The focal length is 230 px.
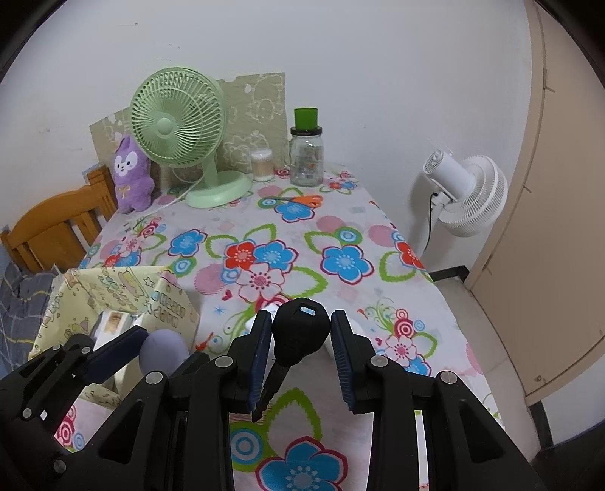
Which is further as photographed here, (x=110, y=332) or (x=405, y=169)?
(x=405, y=169)

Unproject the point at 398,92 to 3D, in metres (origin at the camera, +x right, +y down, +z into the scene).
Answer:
(0.284, -0.484, 0.505)

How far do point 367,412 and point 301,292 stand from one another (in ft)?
0.80

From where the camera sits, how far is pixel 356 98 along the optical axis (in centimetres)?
51.6

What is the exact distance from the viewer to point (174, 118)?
1.004 feet

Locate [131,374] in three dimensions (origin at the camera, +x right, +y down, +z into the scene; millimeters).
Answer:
(-134, 93, 131)

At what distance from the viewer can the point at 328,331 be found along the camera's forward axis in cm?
11.7

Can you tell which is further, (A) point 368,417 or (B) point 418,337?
(B) point 418,337

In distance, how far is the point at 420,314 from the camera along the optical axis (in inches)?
10.73

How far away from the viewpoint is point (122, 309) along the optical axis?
0.25 metres

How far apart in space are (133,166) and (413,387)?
66.6 cm

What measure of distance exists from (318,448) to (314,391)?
63 mm

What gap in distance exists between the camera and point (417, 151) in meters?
0.65

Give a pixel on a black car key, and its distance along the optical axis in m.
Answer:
(298,335), 0.116 m

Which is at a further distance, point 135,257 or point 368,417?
point 135,257

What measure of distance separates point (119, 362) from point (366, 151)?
0.73 meters

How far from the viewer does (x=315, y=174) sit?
1.686 ft

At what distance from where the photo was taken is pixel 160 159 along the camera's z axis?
382 millimetres
